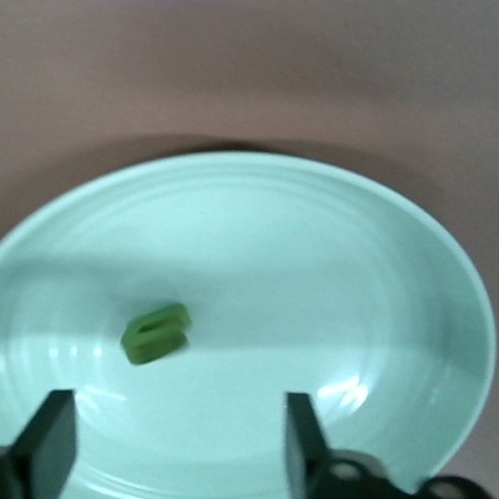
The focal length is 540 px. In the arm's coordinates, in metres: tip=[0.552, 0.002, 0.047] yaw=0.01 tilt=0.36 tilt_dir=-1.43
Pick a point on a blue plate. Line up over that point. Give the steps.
Blue plate: at (322, 288)
Spot straight below the gripper: (182, 340)
Offset right in the picture ≈ 0.053 m
Offset up in the picture ≈ 0.013 m
Picture right, in the arm's axes = (cos(yaw), sin(yaw)) = (cos(0.01), sin(0.01)) = (1.000, 0.010)
Picture up, in the arm's axes = (-sin(yaw), cos(yaw)) = (-0.010, 1.000)
Move = offset right × picture right + offset up × picture up = 0.053 × (1.000, 0.010) + 0.013 × (-0.010, 1.000) = (0.053, 0.014) m
New position = tip + move = (0.552, 0.002) + (0.053, 0.014) = (0.605, 0.016) m
Length of the move = √(0.053² + 0.014²) = 0.055 m
Lined up before the move (within 0.02 m)? 0.055 ≥ 0.02, so no
